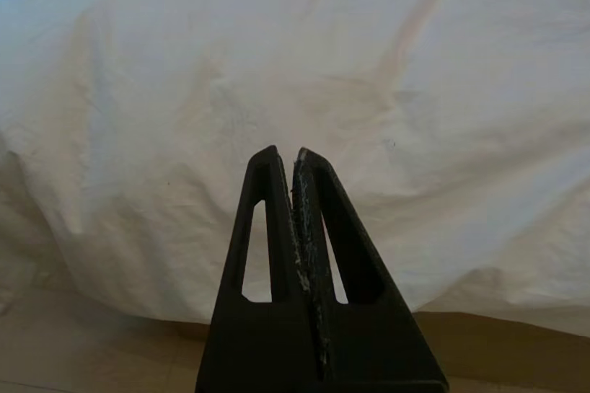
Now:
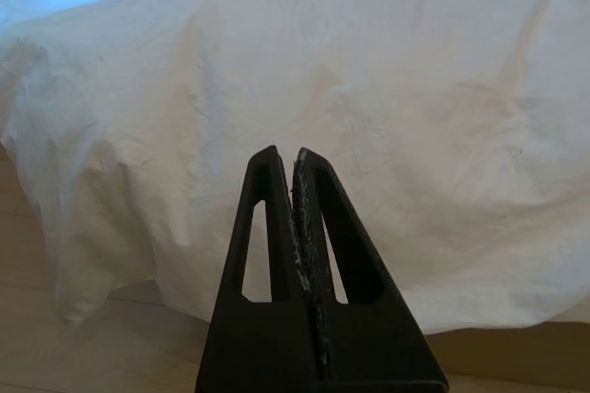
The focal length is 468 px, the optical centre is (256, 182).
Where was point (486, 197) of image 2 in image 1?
[359, 188]
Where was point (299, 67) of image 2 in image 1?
[184, 60]
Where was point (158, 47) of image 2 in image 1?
[51, 40]
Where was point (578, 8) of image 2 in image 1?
[466, 4]
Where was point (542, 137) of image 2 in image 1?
[414, 130]
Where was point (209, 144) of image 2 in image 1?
[98, 135]
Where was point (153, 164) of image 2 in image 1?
[44, 153]
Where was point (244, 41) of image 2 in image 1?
[134, 34]
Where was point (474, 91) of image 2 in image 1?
[352, 84]
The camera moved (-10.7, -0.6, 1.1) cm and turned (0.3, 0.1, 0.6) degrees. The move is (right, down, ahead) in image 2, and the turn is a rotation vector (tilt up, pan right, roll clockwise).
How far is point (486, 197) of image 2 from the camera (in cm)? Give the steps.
In image 1: (359, 188)
Lens distortion: small
With the camera's turn undone = (359, 188) rotated by (-0.3, -0.1, -0.6) degrees = (358, 189)
Disparity in x = 358 - 486 = -128 px
Pixels from centre = 358 - 256 = 102 px
Depth = (focal length · move right - pixels from centre · move ahead) / disparity = (468 · (-10.7) - 102 · 1.1) / (-128) = (-5007.6 - 112.2) / (-128) = -5119.8 / (-128) = 40.0 cm
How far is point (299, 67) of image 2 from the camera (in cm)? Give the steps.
In image 1: (184, 60)
Lens distortion: small
With the camera's turn undone = (184, 60) rotated by (-0.3, -0.1, -0.6) degrees = (182, 63)
Disparity in x = 182 - 299 = -117 px
Pixels from centre = 182 - 256 = -74 px
Depth = (focal length · move right - pixels from centre · move ahead) / disparity = (468 · (-10.7) - (-74) · 1.1) / (-117) = (-5007.6 - (-81.4)) / (-117) = -4926.2 / (-117) = 42.1 cm
